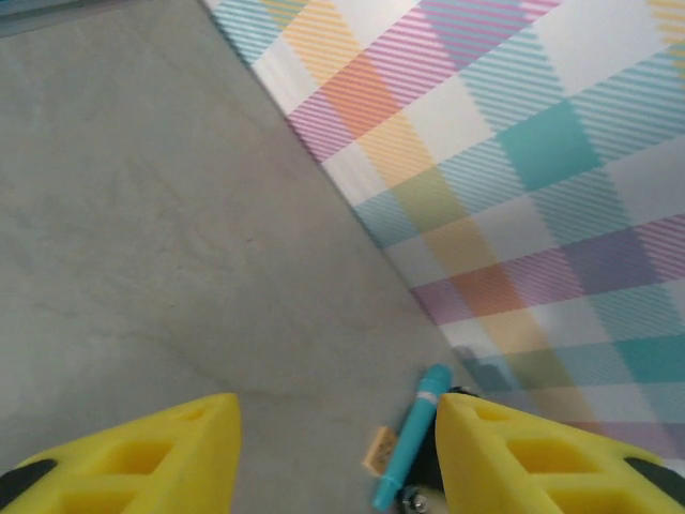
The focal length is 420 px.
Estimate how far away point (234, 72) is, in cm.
59.8
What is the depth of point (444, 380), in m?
0.666
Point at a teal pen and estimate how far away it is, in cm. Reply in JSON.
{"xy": [412, 439], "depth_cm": 60.0}
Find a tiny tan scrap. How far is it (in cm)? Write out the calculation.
Position in the image: (377, 451)
Endpoints: (370, 472), (390, 428)
Size in pixels = sqrt((390 - 370)^2 + (472 - 428)^2) = 48 px
Real size ≈ 6.7 cm
Depth = focal length * real size / size in pixels = 420 * 6.7 / 48 = 58.6 cm
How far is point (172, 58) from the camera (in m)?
0.536
